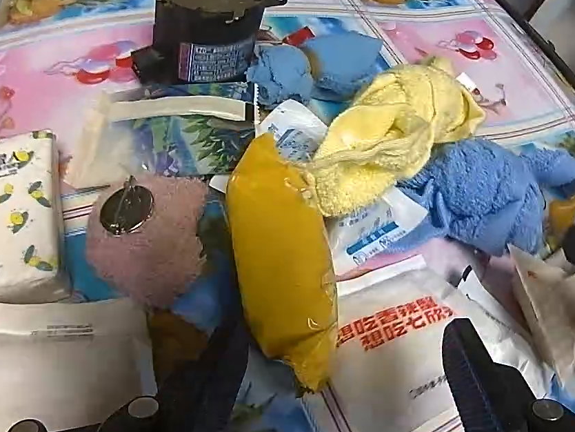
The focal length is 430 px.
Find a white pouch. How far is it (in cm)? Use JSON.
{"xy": [390, 386], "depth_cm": 16.9}
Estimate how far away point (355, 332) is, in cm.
17.3
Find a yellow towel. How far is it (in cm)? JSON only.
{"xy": [378, 143], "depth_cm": 16.1}
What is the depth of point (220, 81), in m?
0.20
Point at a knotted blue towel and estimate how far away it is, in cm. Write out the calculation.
Position in the image: (478, 190)
Edges: (486, 252), (492, 142)
Size in the image = sqrt((492 - 486)^2 + (252 - 142)^2) = 110 px
True size ≈ 5.4 cm
Depth = focal length * true size / size in the image = 430 * 5.4 / 110 = 21.1 cm
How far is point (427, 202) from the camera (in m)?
0.20
